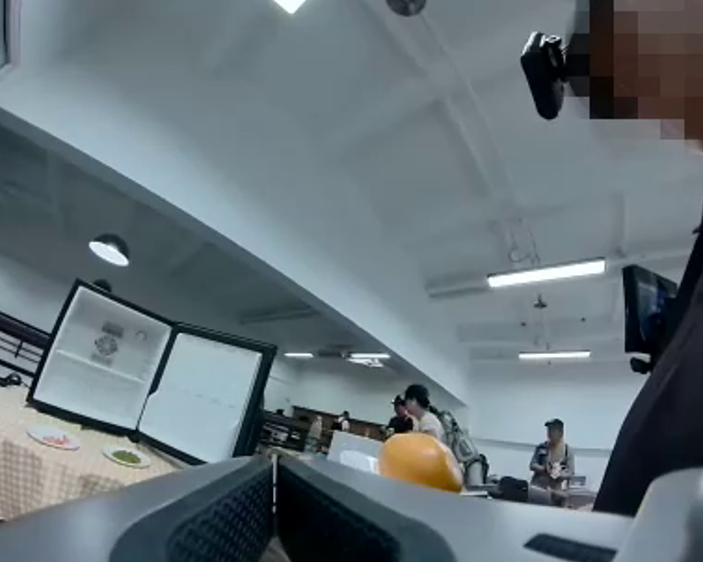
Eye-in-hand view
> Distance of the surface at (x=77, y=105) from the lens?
Around 125 centimeters
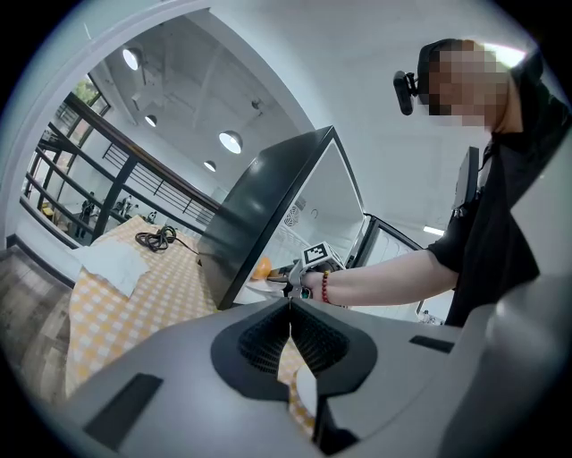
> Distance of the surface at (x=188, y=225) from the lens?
Around 78 centimeters
